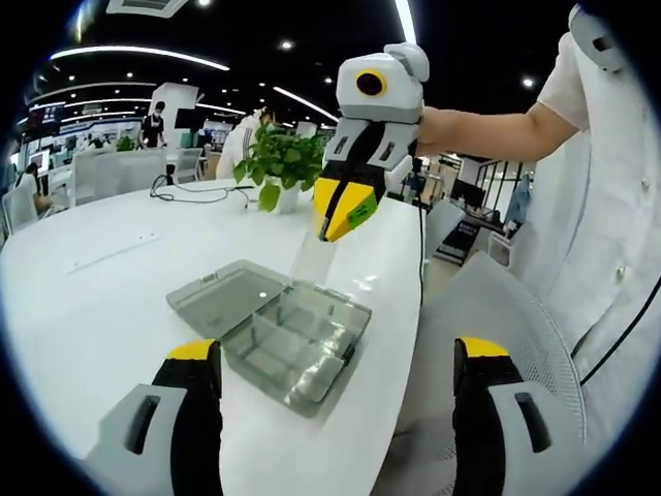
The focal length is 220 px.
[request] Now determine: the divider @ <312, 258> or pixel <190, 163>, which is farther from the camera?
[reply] pixel <190, 163>
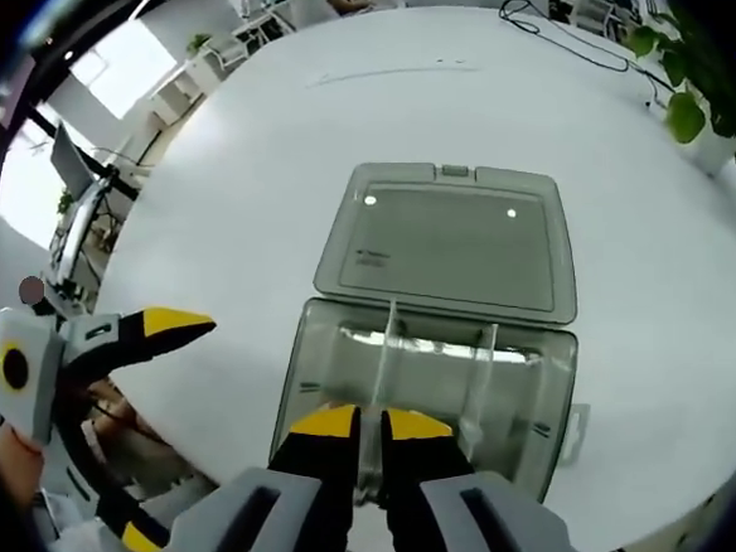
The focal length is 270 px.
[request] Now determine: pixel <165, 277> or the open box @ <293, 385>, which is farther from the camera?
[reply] pixel <165, 277>
